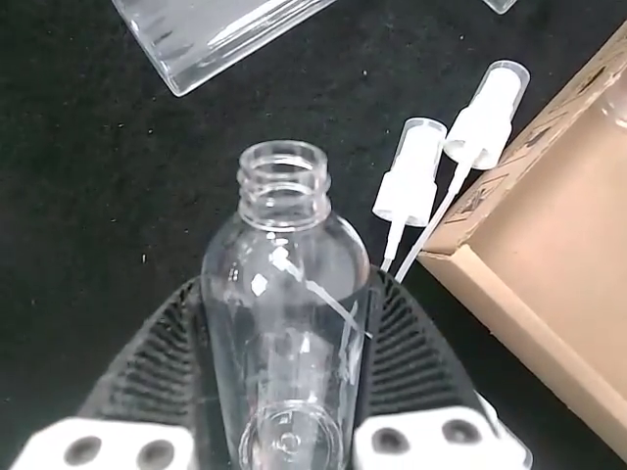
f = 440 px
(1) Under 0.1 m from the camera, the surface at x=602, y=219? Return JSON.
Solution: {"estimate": false}
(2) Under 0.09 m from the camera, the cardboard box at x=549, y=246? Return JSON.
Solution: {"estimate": false}
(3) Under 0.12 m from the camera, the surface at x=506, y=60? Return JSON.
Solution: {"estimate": false}
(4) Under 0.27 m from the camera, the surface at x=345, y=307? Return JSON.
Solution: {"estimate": true}
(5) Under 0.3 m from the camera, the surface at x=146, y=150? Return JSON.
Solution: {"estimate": true}
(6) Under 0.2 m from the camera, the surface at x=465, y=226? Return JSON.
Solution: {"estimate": true}
